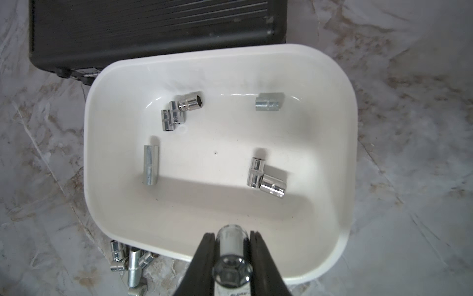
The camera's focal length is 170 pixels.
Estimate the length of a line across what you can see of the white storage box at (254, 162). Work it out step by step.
Physical span ≈ 24.5 cm
Opposite edges: (83, 159), (355, 165)
Span in the image = √((355 - 83)² + (165 - 159)²) = 272 px
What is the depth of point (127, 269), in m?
0.236
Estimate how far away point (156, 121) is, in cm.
22.4
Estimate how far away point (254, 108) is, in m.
0.190
